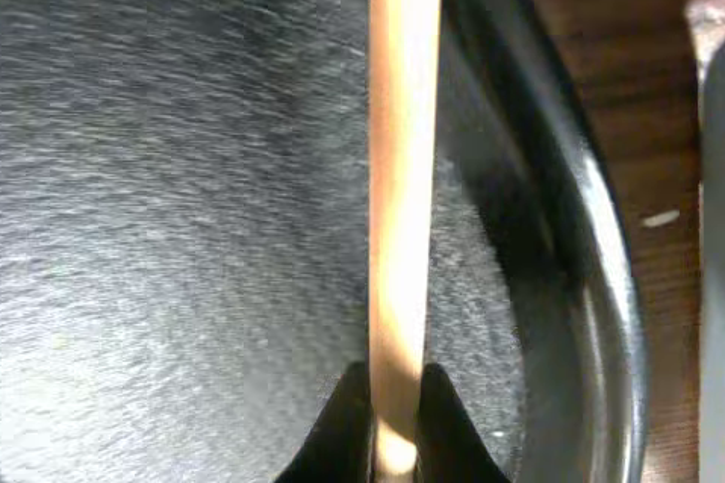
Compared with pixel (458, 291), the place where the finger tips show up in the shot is lower.
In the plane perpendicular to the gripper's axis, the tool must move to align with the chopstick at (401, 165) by 0.1 inches right and 2.0 inches up.
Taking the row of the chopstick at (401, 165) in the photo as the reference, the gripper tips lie below it.
